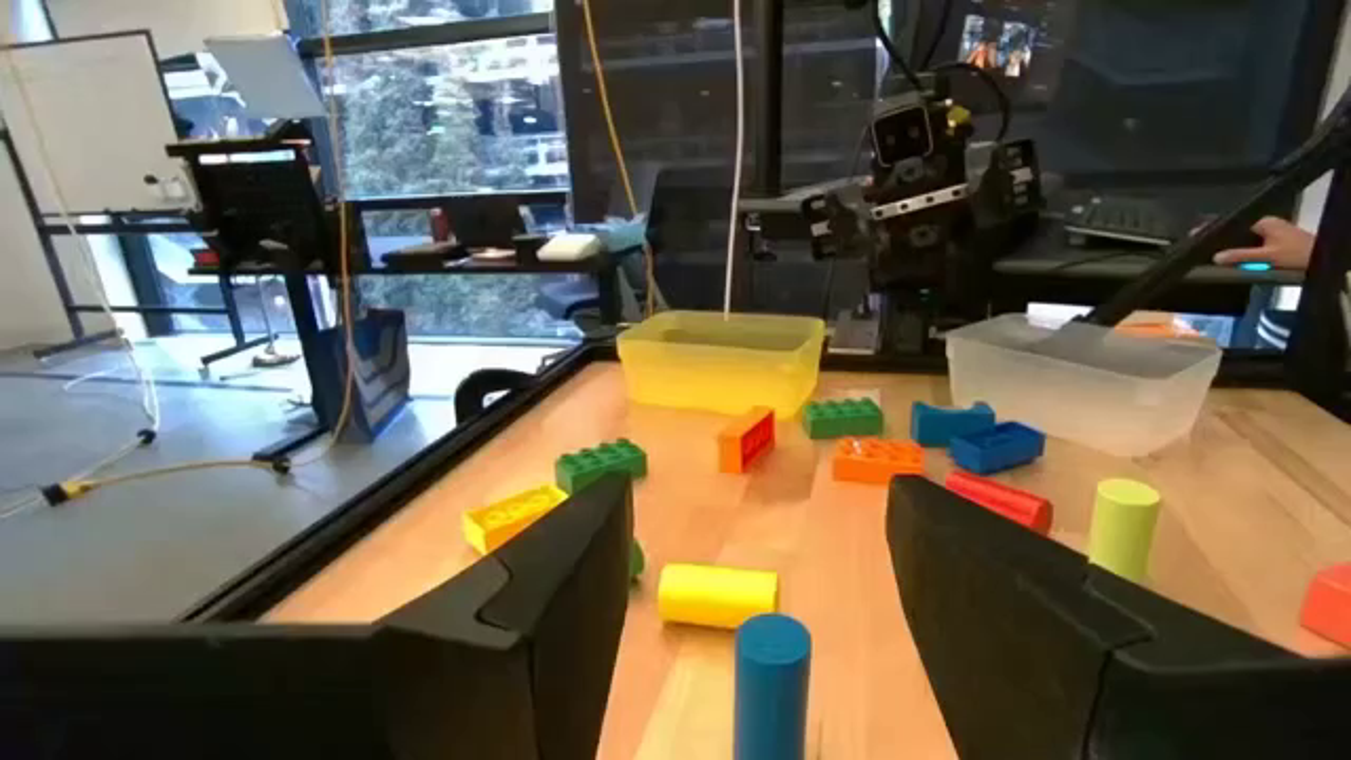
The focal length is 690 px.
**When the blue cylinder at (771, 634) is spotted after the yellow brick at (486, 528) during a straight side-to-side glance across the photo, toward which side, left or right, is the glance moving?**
right

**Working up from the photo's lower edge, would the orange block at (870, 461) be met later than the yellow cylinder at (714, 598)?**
yes

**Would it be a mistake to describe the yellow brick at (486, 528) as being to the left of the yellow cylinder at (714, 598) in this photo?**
no

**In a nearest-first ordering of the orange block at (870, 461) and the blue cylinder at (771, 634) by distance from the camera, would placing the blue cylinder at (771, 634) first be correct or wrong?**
correct

